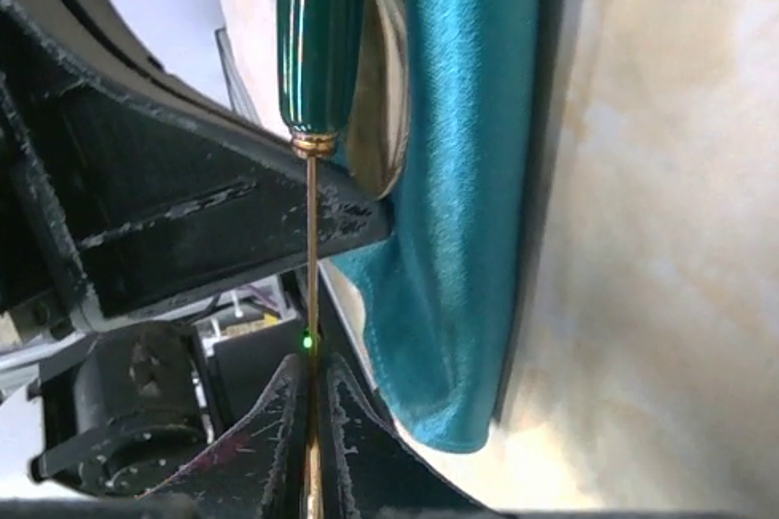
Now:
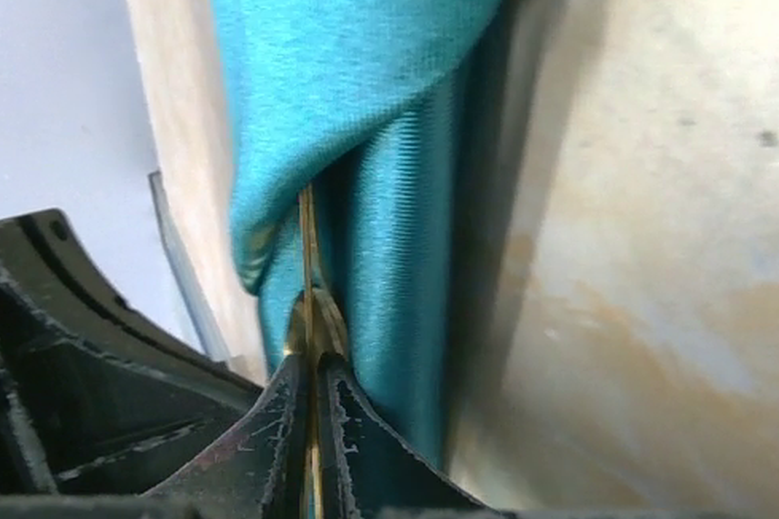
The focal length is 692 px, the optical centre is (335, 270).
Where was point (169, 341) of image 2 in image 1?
[203, 99]
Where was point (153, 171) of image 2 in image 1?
[219, 26]
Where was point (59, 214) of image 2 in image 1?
out of view
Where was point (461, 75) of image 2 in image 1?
out of view
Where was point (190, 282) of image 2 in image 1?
hidden
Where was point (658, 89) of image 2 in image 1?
out of view
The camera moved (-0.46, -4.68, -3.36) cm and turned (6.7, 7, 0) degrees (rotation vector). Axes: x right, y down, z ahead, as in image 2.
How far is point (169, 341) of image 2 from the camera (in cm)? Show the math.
In image 1: (203, 99)
Lens distortion: small
Corrected for the turn = (203, 99) rotated by (-6.7, -7, 0) degrees = (117, 179)
Disparity in y = 179 - 341 = -162 px
Pixels from centre = 179 - 270 = -91 px
Depth = (focal length * move down - pixels from centre * move ahead) / disparity = (692 * (-4.68) - (-91) * (-3.36)) / (-162) = (-3238.56 - 305.76) / (-162) = -3544.32 / (-162) = 21.9 cm
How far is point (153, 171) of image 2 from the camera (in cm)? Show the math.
In image 1: (219, 26)
Lens distortion: small
Corrected for the turn = (219, 26) rotated by (-6.7, -7, 0) degrees = (135, 108)
Disparity in y = 108 - 171 = -63 px
Pixels from centre = 108 - 270 = -162 px
Depth = (focal length * move down - pixels from centre * move ahead) / disparity = (692 * (-4.68) - (-162) * (-3.36)) / (-63) = (-3238.56 - 544.32) / (-63) = -3782.88 / (-63) = 60.0 cm
